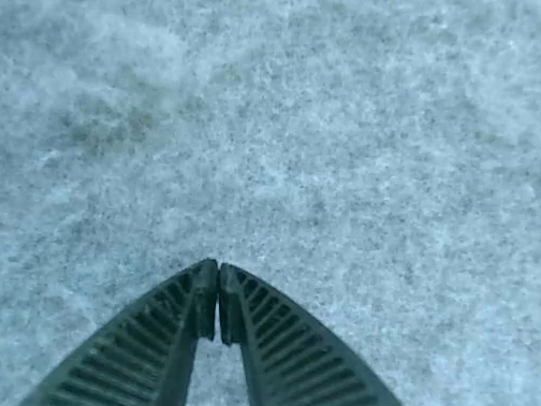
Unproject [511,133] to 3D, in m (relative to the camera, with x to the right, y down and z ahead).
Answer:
(0.069, -0.020, 0.142)

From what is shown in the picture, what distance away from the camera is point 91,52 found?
142 mm

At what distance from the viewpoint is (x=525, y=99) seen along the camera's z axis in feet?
0.469

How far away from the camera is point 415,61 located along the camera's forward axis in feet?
0.471

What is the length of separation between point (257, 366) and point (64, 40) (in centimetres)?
11.1

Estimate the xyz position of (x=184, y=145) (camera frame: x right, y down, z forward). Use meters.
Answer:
(-0.025, -0.017, 0.140)

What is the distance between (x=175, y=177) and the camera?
0.454 feet

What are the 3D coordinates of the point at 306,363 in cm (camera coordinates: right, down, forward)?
(0.7, 3.0, 9.2)

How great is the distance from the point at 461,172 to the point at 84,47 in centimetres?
11.6

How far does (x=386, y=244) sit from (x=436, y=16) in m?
0.070

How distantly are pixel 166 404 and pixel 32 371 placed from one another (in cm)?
6.7

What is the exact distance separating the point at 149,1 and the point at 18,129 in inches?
2.15

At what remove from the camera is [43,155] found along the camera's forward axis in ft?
0.454

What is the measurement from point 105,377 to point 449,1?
137 millimetres

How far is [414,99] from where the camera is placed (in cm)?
14.2

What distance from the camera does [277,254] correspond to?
0.137 m

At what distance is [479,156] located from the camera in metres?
0.141

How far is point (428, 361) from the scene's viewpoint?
135 mm
